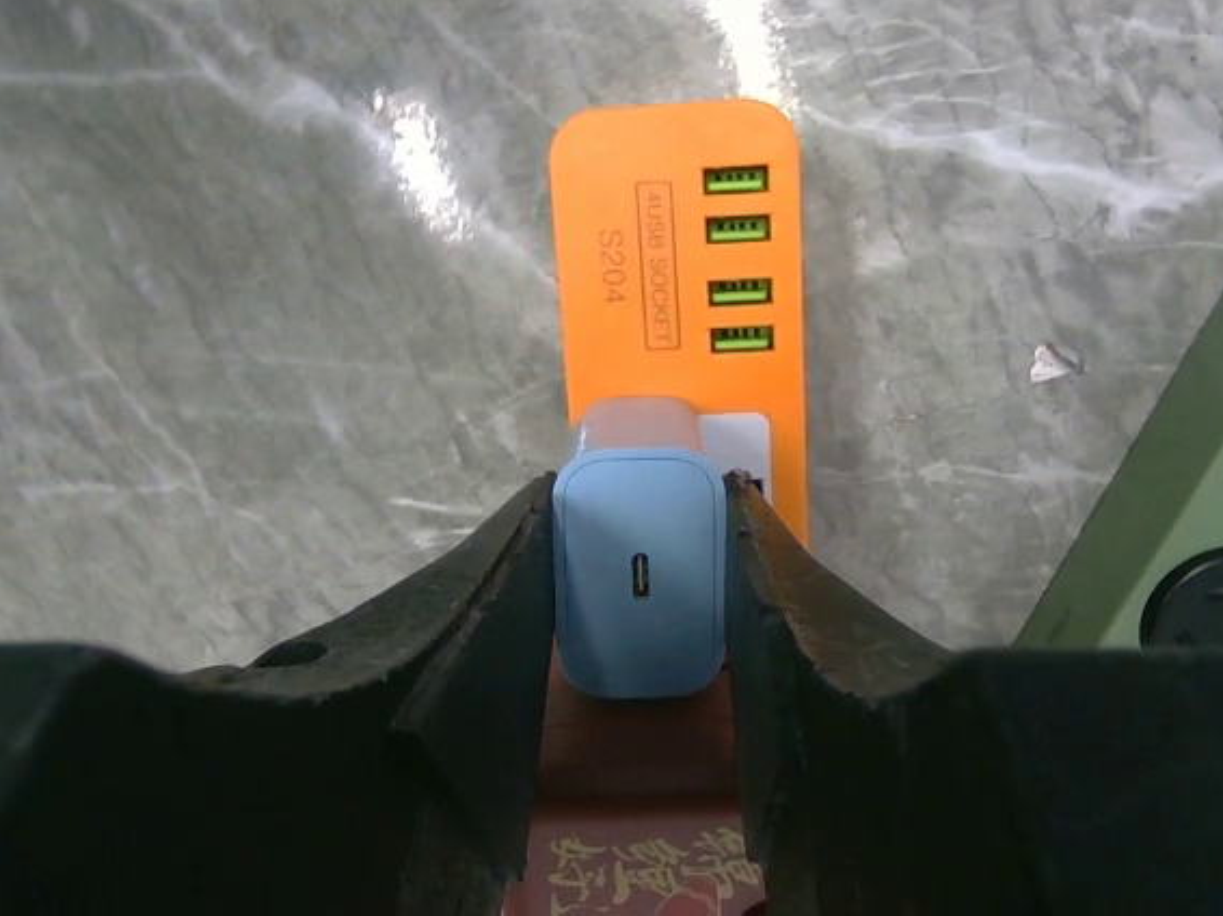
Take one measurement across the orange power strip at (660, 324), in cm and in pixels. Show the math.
Actual size ≈ 4.8 cm
Edge pixels: (562, 329), (801, 319)
Apparent size = sqrt((801 - 562)^2 + (329 - 319)^2) = 239 px
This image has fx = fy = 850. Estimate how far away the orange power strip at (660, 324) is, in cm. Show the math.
Distance = focal length * actual size / apparent size = 850 * 4.8 / 239 = 17.1 cm
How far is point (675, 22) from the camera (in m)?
0.19
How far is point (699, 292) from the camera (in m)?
0.17
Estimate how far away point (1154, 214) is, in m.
0.19
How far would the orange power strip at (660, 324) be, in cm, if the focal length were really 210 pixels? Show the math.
Distance = focal length * actual size / apparent size = 210 * 4.8 / 239 = 4.2 cm
